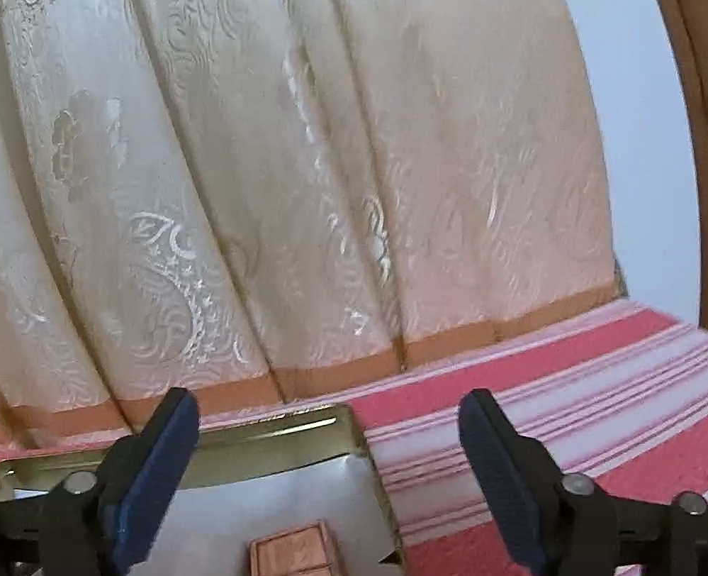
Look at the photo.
<question>closer one? the surface at (252,47) / the surface at (659,108)</question>
<answer>The surface at (252,47).</answer>
<question>How far away from the viewer does the surface at (202,565) sit (cm)?</question>
<answer>17.4cm.</answer>
<question>What distance is the surface at (56,218) from the camera at (cm)?</question>
<answer>31.3cm.</answer>
<question>From the camera, how far is the surface at (436,38) (cm)?</question>
<answer>30.2cm.</answer>
<question>What is the distance between the camera and the surface at (550,347) (cm)?</question>
<answer>37.1cm.</answer>
<question>what depth is the surface at (254,304) at
Measure in cm.</question>
<answer>36.6cm.</answer>
<question>I'm wondering how far the surface at (436,38) is from the surface at (659,108). Measure in cm.</question>
<answer>38.5cm.</answer>
<question>Please determine how far apart the surface at (56,218) and the surface at (550,347) are. Measure in cm.</question>
<answer>45.9cm.</answer>
